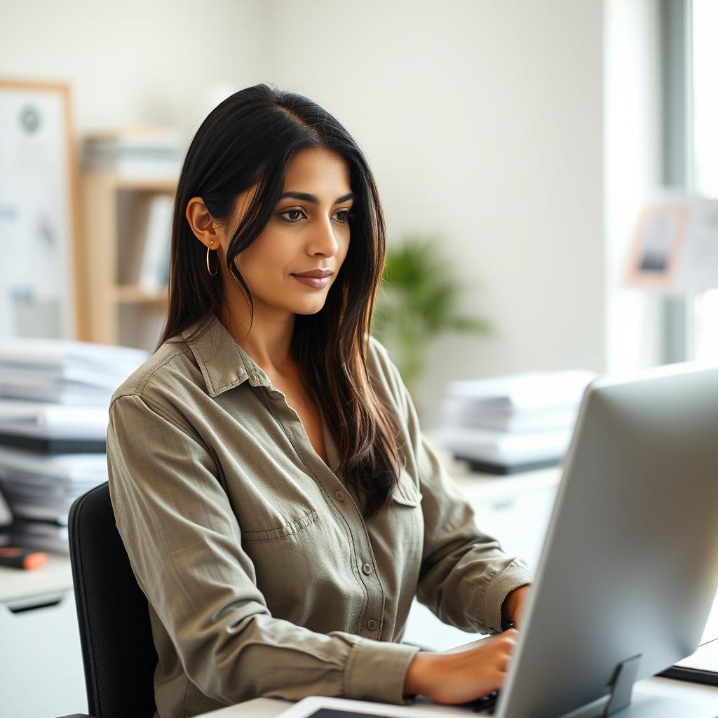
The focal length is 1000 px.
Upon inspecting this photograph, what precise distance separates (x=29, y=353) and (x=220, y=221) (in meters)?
0.76

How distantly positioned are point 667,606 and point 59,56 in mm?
3383

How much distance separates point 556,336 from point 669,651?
7.61ft

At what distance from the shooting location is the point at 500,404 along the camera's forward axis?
2.38 metres

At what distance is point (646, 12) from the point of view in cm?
315

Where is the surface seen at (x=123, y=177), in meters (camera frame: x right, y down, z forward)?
(-0.87, -0.67, 3.68)

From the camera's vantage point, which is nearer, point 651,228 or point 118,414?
point 118,414

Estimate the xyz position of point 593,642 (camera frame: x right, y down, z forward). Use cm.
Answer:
(21, 25, 90)

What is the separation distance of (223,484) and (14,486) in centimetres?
87

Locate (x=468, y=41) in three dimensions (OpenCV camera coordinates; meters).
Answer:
(0.38, -1.11, 3.51)

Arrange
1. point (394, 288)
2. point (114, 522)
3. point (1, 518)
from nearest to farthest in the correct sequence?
point (114, 522) → point (1, 518) → point (394, 288)

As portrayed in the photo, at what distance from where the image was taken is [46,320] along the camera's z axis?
3736 millimetres

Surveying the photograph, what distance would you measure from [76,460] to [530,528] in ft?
3.59

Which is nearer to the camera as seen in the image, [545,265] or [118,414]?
[118,414]

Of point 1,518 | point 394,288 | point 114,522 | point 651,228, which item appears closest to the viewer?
point 114,522

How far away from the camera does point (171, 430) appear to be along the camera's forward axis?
1.22 m

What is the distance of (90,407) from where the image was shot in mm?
1965

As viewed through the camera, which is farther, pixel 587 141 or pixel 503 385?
pixel 587 141

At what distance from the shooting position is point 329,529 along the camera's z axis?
4.41 feet

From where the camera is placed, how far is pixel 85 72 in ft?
12.5

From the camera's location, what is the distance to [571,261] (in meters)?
3.24

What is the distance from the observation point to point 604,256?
3.13m

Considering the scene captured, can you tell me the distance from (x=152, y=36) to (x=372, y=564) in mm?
3115
